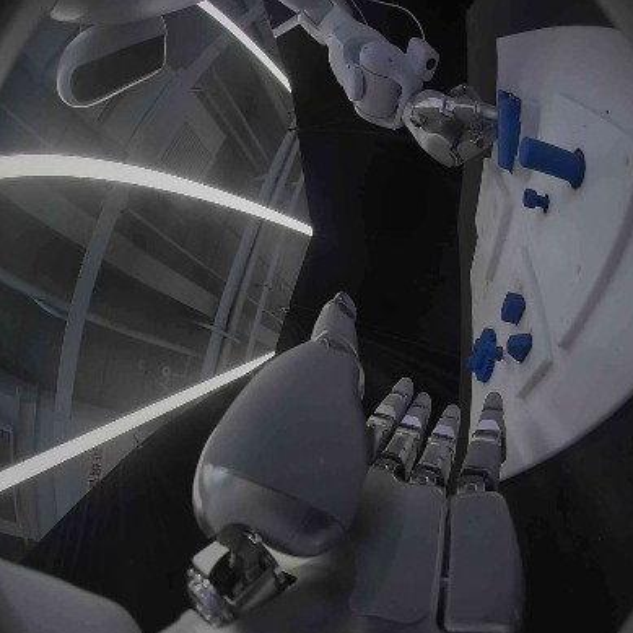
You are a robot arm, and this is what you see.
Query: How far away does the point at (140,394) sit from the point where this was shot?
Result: 1.99m
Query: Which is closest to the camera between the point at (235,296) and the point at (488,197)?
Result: the point at (488,197)
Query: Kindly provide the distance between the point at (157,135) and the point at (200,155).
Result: 0.57m
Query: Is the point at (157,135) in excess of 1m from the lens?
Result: yes
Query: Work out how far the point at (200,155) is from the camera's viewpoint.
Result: 2.21m
